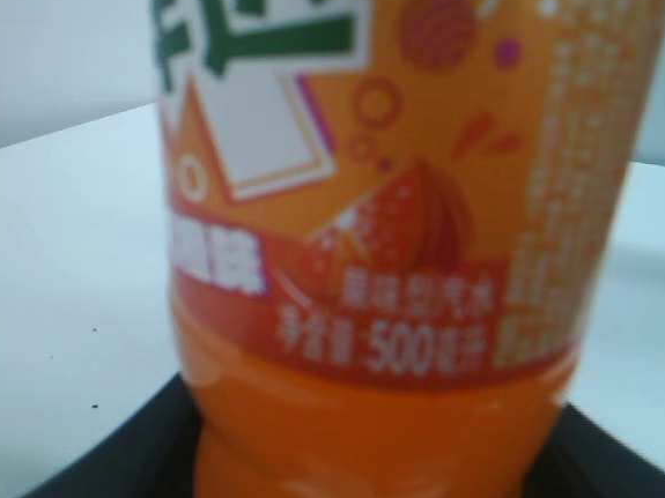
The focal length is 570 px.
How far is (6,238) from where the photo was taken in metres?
0.356

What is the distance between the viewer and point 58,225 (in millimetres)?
376

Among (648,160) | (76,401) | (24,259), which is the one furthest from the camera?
(648,160)

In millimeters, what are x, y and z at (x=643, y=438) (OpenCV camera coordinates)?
(131, 80, 242)

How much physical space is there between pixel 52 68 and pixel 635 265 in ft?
1.845

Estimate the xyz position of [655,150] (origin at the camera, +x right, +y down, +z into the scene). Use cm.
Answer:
(30.3, -9.2, 52.8)

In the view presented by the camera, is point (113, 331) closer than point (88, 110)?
Yes

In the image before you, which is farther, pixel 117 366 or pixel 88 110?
pixel 88 110

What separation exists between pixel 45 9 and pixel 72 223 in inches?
11.65

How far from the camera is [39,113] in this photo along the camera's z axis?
1.930 ft

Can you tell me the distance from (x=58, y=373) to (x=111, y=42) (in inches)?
18.60

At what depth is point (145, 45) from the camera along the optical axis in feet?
2.152

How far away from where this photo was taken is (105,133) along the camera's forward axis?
53.8 cm

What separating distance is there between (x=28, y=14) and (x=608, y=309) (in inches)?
22.07

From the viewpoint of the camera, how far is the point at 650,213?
0.443m

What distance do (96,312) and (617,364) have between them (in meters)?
0.266

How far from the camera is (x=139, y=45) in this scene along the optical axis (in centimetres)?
65.0

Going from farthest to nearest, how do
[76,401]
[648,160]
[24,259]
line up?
[648,160], [24,259], [76,401]

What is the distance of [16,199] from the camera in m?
0.402

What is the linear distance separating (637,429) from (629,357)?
0.052 m

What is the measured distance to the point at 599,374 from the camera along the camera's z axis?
0.276 meters

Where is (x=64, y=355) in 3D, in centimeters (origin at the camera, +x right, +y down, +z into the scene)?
(-12.5, 4.9, 27.2)
